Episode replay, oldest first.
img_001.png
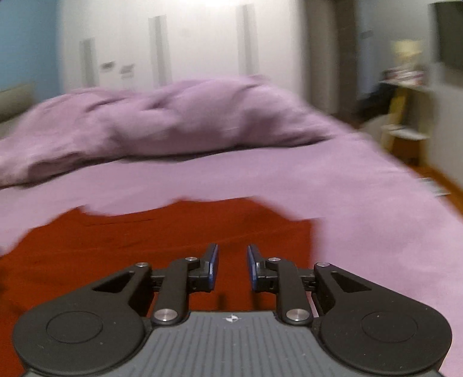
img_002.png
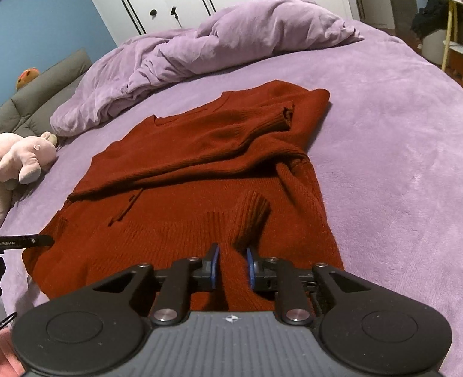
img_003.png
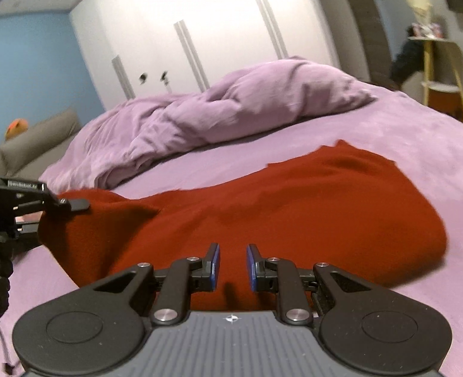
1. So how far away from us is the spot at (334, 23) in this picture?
253.7 cm.
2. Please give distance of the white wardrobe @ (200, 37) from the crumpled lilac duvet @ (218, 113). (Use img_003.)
173.2 cm.
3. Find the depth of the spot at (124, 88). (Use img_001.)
187.3 cm.
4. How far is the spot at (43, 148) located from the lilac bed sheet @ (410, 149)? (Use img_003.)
197.0 cm.
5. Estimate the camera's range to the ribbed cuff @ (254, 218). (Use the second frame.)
14.8 cm.
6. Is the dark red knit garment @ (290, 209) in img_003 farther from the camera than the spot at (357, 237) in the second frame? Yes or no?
Yes.
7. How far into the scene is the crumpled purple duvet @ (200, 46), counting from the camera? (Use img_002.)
52.7 cm.
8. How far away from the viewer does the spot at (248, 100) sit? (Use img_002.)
32.4 cm.
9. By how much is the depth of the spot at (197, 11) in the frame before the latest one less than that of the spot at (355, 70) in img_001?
85.4 cm.
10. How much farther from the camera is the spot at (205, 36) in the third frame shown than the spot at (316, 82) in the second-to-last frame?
141.8 cm.
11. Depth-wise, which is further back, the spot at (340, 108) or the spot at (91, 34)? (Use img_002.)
The spot at (91, 34).
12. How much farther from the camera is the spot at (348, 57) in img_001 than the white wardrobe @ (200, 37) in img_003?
79.1 cm.
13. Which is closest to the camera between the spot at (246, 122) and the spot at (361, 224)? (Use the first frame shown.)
The spot at (361, 224).
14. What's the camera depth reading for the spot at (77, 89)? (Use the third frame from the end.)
95.2 cm.
